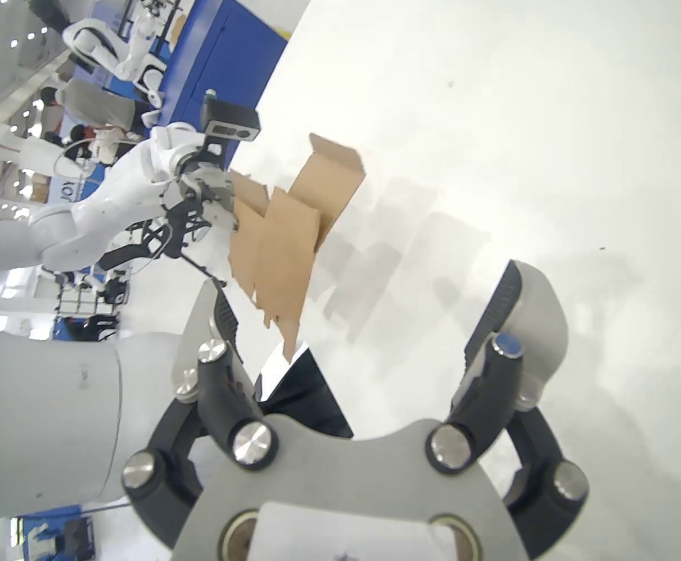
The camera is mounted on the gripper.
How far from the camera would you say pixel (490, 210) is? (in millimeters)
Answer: 272
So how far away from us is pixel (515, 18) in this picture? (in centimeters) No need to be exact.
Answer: 26
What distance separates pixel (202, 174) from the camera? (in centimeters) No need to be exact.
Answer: 36
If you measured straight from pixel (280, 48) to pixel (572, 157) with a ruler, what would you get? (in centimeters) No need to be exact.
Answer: 96
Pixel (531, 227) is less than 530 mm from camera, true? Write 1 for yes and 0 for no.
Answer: 1
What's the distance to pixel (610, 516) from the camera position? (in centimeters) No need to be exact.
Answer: 19
